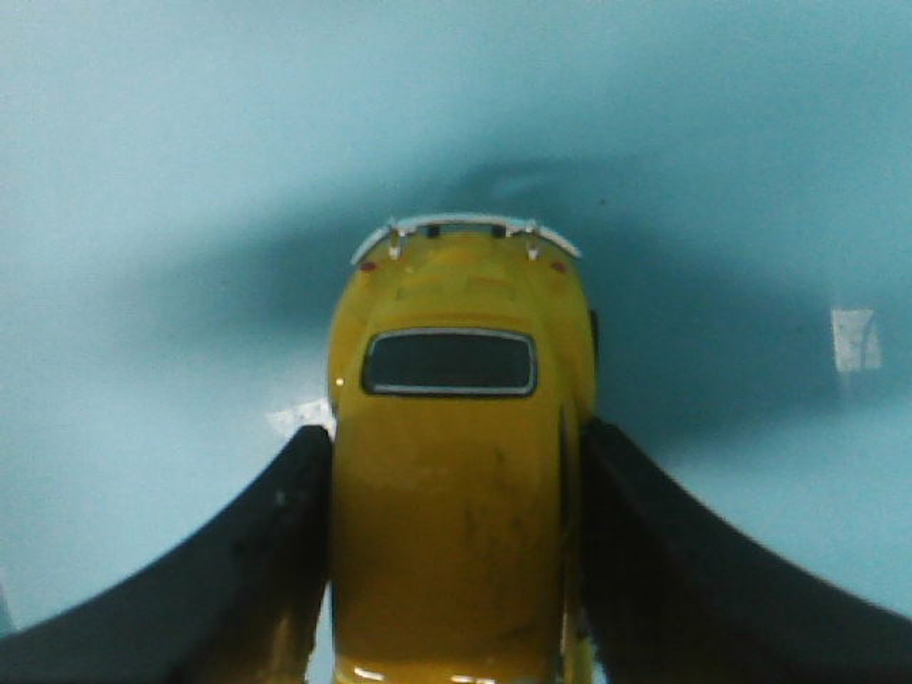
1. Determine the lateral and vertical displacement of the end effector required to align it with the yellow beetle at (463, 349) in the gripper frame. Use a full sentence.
Relative to where the gripper currently aims, the yellow beetle at (463, 349) lies 0.1 cm right and 3.1 cm up.
